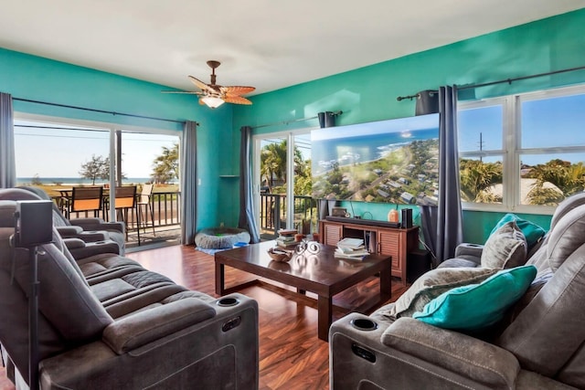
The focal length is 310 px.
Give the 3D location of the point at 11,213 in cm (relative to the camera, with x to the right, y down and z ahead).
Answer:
(-95, 6, 106)

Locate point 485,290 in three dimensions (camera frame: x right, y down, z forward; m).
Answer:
(0.64, 0.32, 1.04)

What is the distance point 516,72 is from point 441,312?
10.3 ft

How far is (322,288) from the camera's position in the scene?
2152 mm

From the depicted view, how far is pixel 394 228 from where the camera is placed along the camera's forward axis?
11.5 feet

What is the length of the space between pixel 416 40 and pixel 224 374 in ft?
12.0

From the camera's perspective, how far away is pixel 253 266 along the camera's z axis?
2.64 meters

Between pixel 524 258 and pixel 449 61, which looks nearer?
pixel 524 258

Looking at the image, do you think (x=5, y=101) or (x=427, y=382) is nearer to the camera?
(x=427, y=382)

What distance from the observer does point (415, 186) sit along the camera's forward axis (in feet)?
12.1

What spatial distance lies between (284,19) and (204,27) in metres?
0.83

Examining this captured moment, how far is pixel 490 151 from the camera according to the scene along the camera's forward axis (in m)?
3.37

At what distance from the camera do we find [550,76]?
2.99m

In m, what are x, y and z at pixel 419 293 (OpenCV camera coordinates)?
(0.53, 0.42, 1.32)

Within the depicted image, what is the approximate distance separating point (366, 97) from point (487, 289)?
11.9 ft

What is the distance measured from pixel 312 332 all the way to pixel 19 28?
4.11m

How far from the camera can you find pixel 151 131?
5.12 meters

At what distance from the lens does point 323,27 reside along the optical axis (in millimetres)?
3188

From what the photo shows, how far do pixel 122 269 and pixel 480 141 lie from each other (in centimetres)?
364

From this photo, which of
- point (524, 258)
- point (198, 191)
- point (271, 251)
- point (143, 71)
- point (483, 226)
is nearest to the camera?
point (524, 258)

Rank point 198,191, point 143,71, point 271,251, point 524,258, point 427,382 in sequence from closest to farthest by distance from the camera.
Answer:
point 427,382
point 524,258
point 271,251
point 143,71
point 198,191

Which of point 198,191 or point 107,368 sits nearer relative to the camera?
point 107,368

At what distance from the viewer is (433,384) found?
1021 mm
